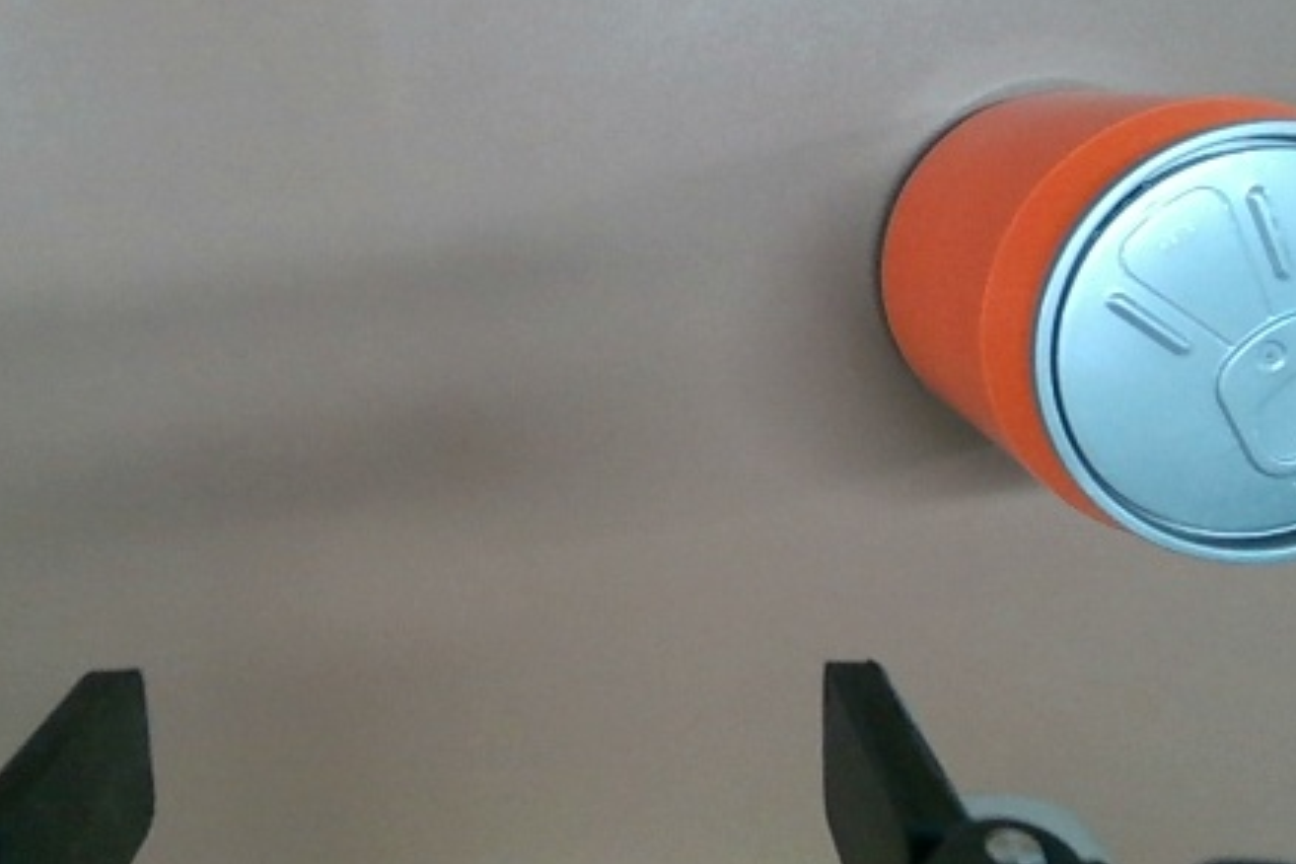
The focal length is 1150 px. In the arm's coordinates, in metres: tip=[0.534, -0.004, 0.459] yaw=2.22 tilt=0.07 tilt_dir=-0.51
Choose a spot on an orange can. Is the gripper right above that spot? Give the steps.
Orange can: at (1211, 312)
Spot straight below the gripper: (588, 253)
Gap right in the image ≈ 0.236 m
Gap up in the image ≈ 0.002 m
Image right, in the arm's axes = (cos(yaw), sin(yaw)) = (cos(2.22), sin(2.22)) = (-0.605, 0.797)
Image up, in the arm's axes = (-sin(yaw), cos(yaw)) = (-0.797, -0.605)
Move = gap right * image right + gap up * image up = 0.236 * (-0.605, 0.797) + 0.002 * (-0.797, -0.605) = (-0.144, 0.187) m
Target = tip + move = (0.534, -0.004) + (-0.144, 0.187) = (0.390, 0.183) m
Length of the move = sqrt((-0.144)^2 + 0.187^2) = 0.236 m
Lined up (within 0.02 m)? 0.236 >= 0.02, so no
